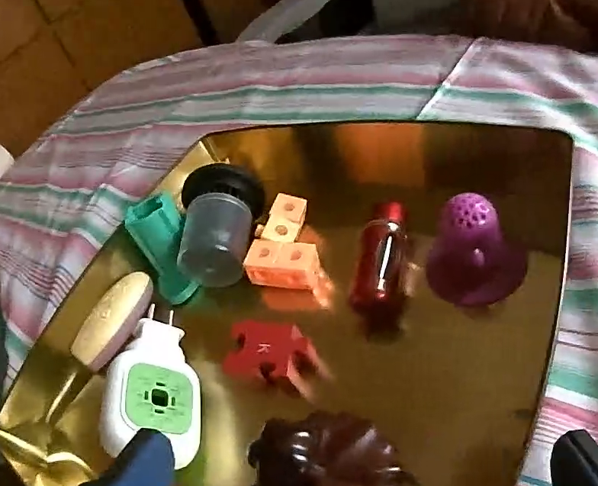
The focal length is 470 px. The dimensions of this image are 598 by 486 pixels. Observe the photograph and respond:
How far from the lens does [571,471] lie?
8.4cm

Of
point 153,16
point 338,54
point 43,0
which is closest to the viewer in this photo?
point 338,54

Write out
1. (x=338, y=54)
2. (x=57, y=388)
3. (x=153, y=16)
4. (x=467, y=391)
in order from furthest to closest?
(x=153, y=16), (x=338, y=54), (x=57, y=388), (x=467, y=391)

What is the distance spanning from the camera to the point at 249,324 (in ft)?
0.82

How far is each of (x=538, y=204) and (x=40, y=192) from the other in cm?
60.2

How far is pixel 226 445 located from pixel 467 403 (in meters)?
0.12

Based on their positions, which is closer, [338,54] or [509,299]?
[509,299]

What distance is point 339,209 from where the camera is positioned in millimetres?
315

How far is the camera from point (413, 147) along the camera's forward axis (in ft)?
0.92

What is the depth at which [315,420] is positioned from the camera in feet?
0.58

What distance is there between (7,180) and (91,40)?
430mm

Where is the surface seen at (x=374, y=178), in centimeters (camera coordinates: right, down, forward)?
(5.1, -4.4, 31.4)

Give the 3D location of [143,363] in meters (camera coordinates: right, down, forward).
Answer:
(-0.078, 0.057, 0.218)

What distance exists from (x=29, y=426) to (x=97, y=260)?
0.398ft

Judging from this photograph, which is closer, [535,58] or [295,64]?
[535,58]

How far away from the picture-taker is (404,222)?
0.858 feet

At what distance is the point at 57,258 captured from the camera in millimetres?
437

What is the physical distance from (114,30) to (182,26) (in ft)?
0.72

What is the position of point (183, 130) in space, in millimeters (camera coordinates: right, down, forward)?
(-131, -127, 509)

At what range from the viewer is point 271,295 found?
0.28 m

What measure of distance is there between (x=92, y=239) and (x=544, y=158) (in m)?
0.38

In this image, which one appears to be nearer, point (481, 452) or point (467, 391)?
point (481, 452)

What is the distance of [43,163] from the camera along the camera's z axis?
662mm
